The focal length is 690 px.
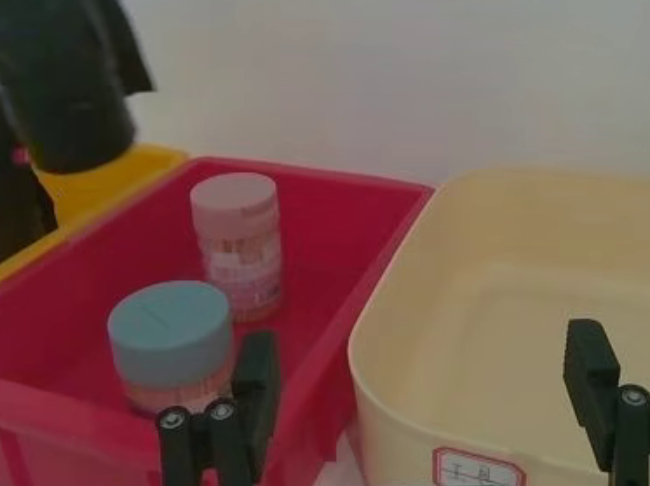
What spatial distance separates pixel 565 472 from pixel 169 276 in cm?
31.6

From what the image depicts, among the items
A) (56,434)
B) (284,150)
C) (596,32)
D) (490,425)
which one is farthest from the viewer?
(284,150)

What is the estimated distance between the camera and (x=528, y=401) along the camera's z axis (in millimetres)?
356

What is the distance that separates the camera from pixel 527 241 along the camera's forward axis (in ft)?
1.45

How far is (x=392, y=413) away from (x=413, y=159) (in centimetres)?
31.0

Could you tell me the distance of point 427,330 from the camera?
39.7cm

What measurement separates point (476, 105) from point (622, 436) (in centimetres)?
36.9

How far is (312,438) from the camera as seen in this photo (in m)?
0.30

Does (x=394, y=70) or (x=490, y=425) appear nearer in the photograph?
(x=490, y=425)

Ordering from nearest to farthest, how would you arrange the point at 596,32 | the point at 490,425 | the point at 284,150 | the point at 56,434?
the point at 56,434
the point at 490,425
the point at 596,32
the point at 284,150

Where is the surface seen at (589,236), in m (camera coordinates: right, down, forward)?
(0.171, -0.004, 0.428)

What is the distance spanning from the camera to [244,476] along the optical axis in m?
0.14

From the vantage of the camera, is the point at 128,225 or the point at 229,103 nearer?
the point at 128,225

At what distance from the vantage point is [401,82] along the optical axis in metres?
0.49

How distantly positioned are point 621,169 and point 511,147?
7.8 cm

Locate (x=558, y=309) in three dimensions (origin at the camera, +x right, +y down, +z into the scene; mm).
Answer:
(145, 41, 418)

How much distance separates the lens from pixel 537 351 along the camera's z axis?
15.25 inches

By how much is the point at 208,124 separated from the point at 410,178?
7.12 inches

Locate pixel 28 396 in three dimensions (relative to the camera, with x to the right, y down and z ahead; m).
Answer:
(-0.113, 0.059, 0.280)

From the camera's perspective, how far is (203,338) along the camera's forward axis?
0.28 metres

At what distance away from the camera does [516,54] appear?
1.471 ft

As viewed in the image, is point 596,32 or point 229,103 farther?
point 229,103

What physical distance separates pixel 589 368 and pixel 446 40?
0.35 metres
